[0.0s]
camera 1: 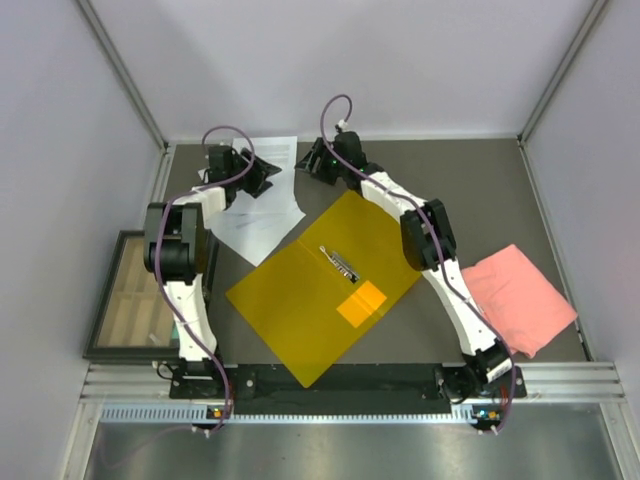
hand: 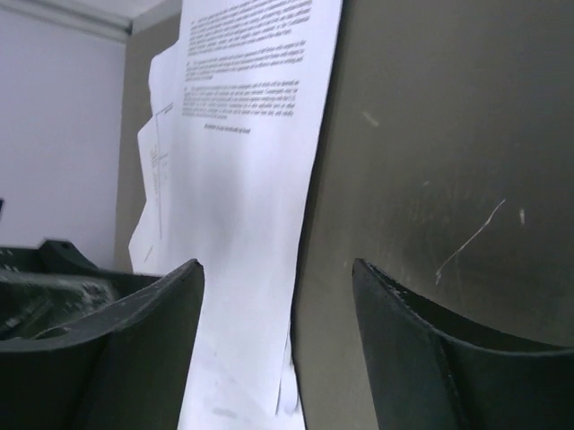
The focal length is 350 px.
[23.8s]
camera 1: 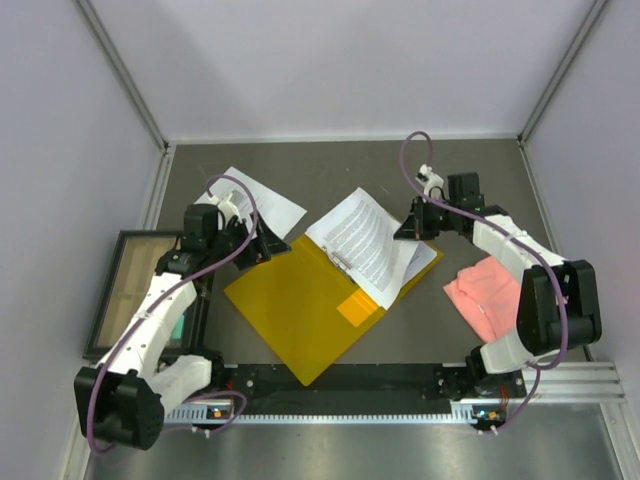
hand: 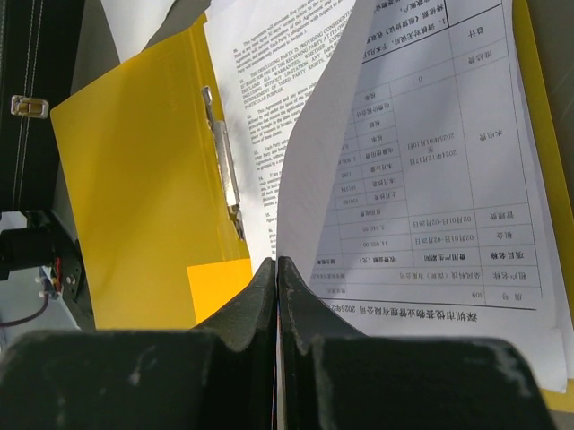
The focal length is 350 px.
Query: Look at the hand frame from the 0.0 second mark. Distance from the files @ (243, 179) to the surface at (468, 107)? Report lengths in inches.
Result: 6.0 inches.
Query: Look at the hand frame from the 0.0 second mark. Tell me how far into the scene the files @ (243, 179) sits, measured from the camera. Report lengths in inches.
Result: 9.8 inches.
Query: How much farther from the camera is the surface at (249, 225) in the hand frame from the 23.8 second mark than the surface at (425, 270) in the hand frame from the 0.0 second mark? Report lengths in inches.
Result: 6.0 inches.
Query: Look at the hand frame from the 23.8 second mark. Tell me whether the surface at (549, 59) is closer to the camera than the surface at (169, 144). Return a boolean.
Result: True
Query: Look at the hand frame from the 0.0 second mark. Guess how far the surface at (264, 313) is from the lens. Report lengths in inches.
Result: 9.1 inches.
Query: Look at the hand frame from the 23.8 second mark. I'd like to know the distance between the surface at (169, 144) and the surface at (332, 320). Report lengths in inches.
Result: 12.2 inches.
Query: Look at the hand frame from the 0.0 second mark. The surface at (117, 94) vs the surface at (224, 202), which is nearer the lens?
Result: The surface at (224, 202).
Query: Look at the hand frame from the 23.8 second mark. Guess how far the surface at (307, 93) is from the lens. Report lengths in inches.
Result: 9.9 inches.
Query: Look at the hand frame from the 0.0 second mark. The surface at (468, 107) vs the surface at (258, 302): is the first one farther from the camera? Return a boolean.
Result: False
